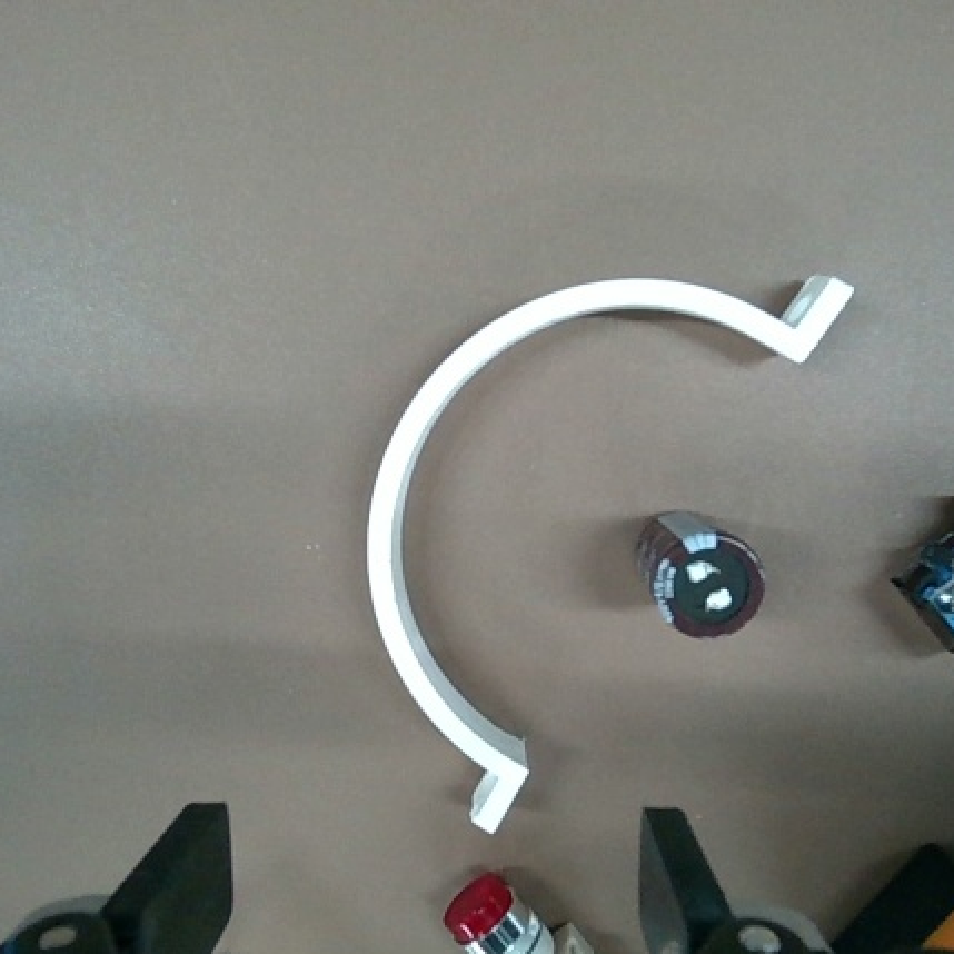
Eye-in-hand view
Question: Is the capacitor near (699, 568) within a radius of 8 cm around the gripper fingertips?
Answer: no

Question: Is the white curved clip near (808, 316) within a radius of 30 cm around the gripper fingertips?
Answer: yes

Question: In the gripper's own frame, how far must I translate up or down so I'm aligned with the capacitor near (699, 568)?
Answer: up 4.9 cm

